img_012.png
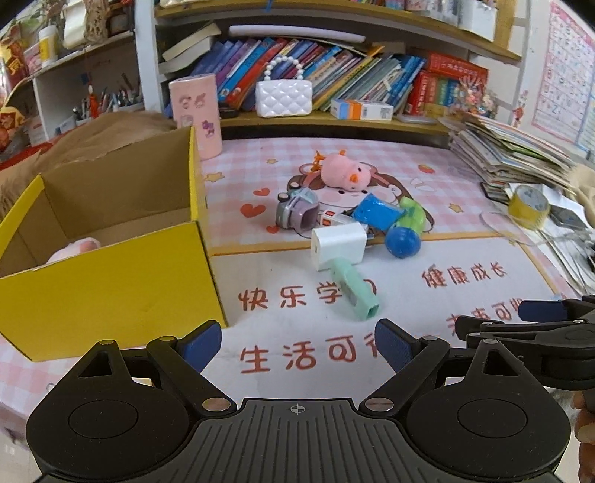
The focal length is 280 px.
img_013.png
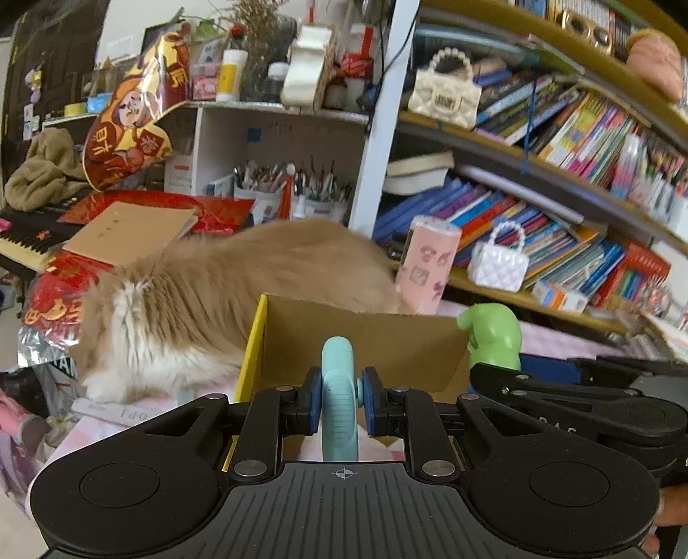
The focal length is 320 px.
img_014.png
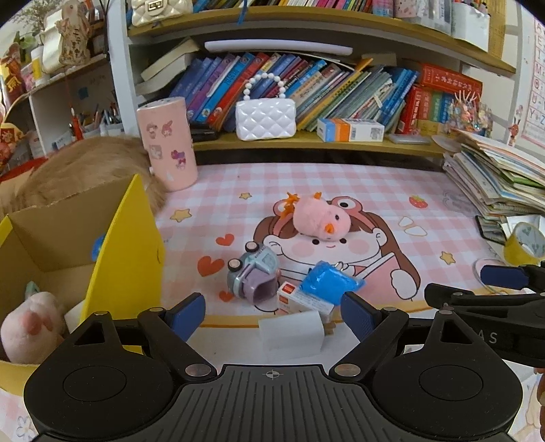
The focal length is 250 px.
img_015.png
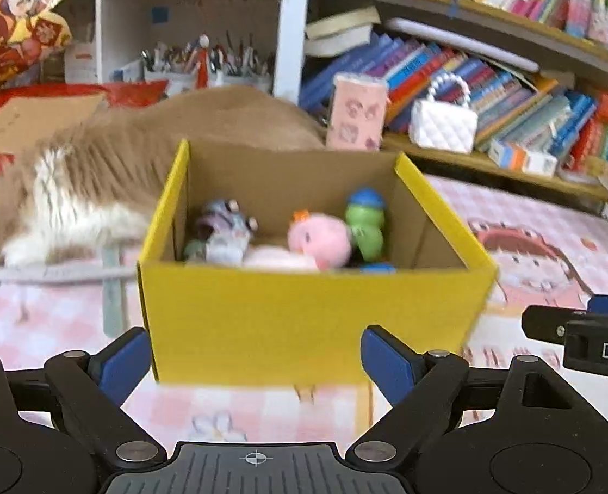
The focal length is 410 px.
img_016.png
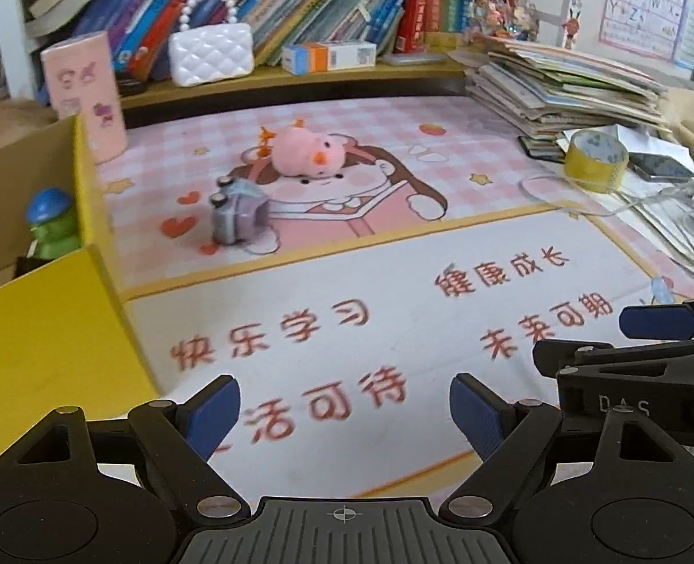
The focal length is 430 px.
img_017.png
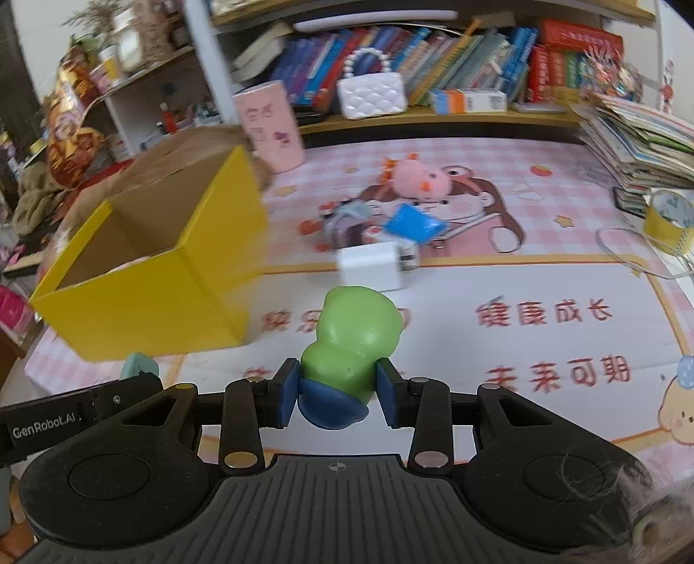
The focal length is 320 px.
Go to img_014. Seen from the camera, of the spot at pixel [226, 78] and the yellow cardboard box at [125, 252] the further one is the spot at pixel [226, 78].
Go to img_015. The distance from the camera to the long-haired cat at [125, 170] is 0.42 m.
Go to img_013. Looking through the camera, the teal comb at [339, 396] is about 0.13 m away.
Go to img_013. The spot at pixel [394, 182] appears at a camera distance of 0.59 m.
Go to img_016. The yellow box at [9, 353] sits 0.16 m from the camera.
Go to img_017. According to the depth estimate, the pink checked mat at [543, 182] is 0.38 m from the camera.
